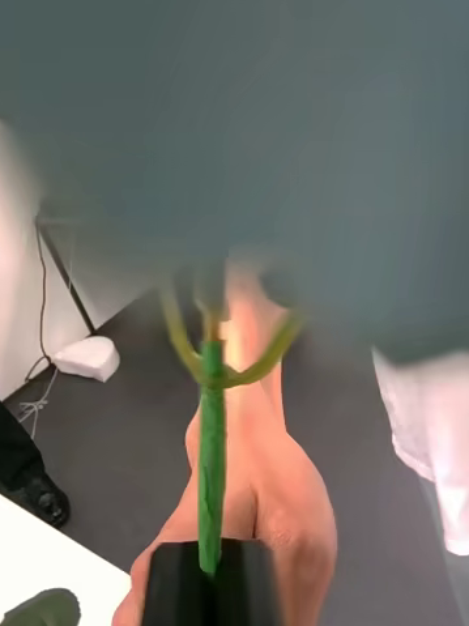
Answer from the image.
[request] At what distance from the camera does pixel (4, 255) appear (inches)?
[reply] 88.1
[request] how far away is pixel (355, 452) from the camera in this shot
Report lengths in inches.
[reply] 61.3
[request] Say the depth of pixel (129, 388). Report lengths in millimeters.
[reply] 2175
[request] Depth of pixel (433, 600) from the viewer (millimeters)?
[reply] 1166
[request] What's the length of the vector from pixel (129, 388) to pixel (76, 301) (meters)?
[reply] 0.662
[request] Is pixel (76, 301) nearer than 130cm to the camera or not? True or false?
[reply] false
